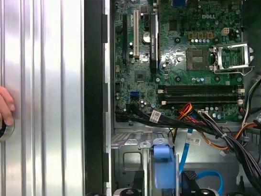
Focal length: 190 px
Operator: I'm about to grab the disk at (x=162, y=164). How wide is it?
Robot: 2.3 cm
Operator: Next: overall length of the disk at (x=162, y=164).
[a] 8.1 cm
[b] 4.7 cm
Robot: b
